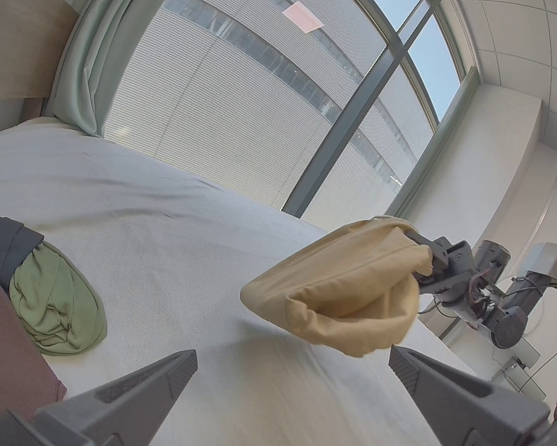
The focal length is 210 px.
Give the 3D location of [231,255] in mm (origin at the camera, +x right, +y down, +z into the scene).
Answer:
(-119, 79, 508)

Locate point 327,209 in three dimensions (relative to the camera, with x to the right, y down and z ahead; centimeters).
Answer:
(41.4, -11.8, 171.8)

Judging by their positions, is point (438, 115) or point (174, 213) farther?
point (438, 115)

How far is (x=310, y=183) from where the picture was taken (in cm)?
147.6

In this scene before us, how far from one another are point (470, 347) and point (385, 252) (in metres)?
2.820

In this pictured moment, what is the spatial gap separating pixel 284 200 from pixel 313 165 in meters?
0.339

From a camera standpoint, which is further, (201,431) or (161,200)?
(161,200)

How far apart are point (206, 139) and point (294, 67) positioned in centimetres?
70.1

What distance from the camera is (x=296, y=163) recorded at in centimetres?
148.8

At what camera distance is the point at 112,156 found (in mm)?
637

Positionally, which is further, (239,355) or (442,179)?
(442,179)

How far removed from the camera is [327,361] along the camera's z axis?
0.328m

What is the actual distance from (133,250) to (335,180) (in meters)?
1.523

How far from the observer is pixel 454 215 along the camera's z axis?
1540mm

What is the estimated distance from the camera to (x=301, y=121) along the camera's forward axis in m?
1.343

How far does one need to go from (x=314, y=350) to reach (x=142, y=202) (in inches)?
21.03

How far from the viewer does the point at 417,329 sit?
732 mm

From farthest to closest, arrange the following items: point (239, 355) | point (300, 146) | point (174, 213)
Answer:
point (300, 146)
point (174, 213)
point (239, 355)

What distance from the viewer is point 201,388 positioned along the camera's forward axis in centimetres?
18.6

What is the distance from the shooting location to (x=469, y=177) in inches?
58.99

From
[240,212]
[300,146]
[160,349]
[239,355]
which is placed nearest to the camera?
[160,349]

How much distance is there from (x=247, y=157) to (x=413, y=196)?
1618 mm

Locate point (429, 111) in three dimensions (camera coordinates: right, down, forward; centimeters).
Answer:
(156.3, -123.3, 175.7)
